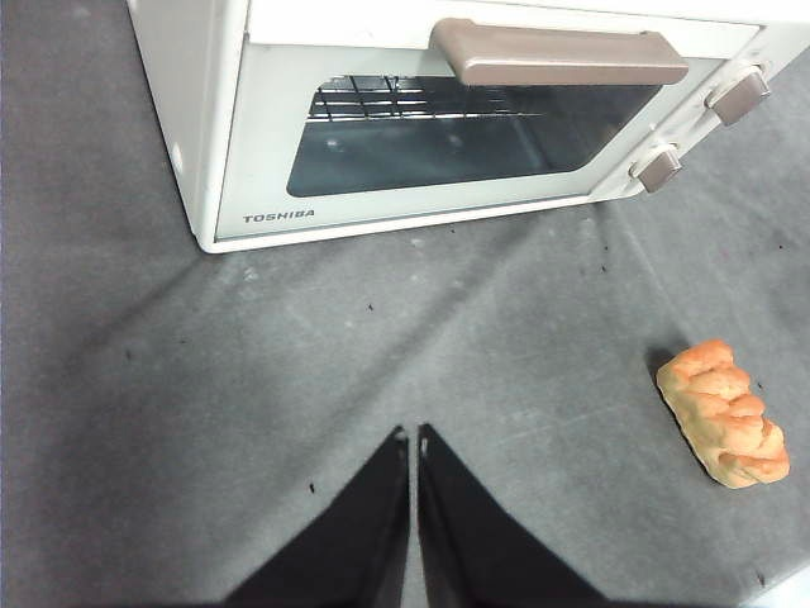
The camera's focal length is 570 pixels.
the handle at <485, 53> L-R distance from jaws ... right by 3 cm
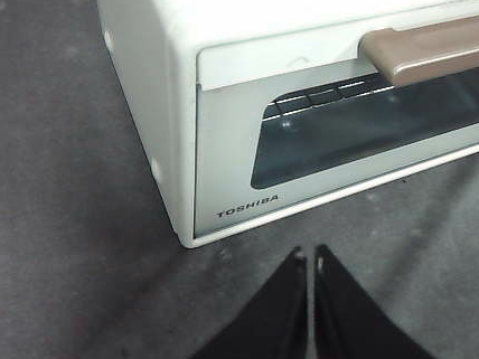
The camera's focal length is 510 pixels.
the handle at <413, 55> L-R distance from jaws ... right by 4 cm
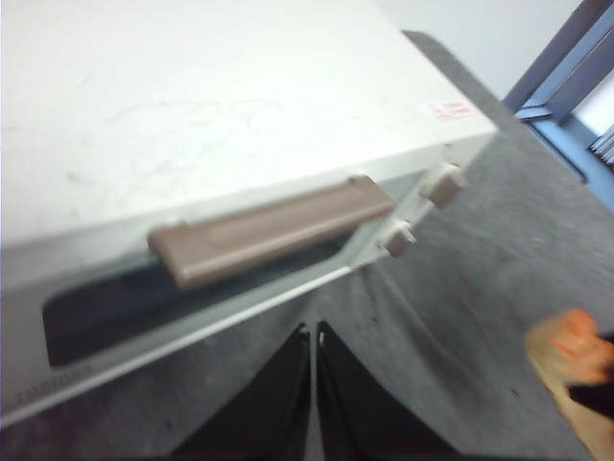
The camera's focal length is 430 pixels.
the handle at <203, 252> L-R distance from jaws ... left by 5 cm
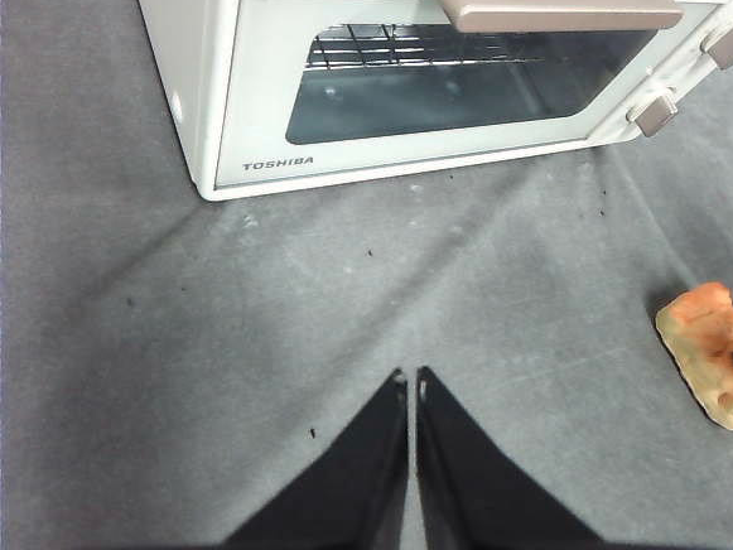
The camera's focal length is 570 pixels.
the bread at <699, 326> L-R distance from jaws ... right by 20 cm
